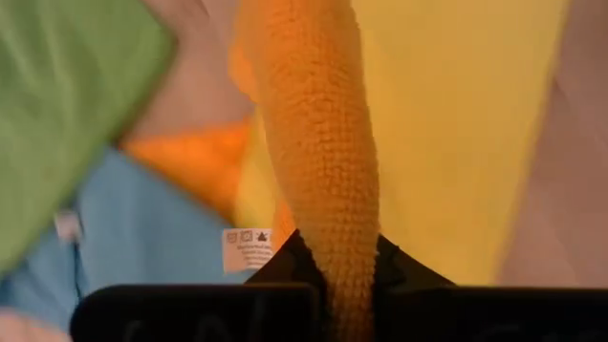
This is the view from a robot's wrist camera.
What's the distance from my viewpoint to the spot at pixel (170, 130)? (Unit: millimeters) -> 256
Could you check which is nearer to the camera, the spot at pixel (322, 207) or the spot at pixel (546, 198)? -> spot at pixel (322, 207)
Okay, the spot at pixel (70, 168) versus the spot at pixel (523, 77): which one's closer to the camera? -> spot at pixel (523, 77)
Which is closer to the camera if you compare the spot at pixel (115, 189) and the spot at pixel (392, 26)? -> spot at pixel (392, 26)
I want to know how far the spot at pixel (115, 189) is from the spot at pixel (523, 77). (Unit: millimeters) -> 314
